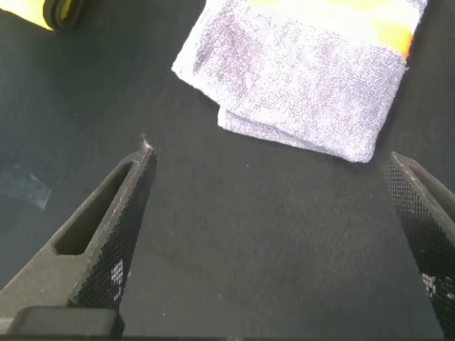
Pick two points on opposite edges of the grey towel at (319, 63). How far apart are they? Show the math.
True size: about 16.7 cm
Opposite edges: (192, 31), (399, 83)
Size in pixels = sqrt((399 - 192)^2 + (83 - 31)^2) = 213 px
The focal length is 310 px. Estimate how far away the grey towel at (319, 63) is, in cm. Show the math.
Distance = focal length * true size / size in pixels = 310 * 16.7 / 213 = 24.3 cm
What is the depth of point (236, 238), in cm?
30.2
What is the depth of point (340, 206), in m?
0.289
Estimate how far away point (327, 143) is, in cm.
24.5
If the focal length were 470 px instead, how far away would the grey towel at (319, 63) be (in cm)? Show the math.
Distance = focal length * true size / size in pixels = 470 * 16.7 / 213 = 36.8 cm
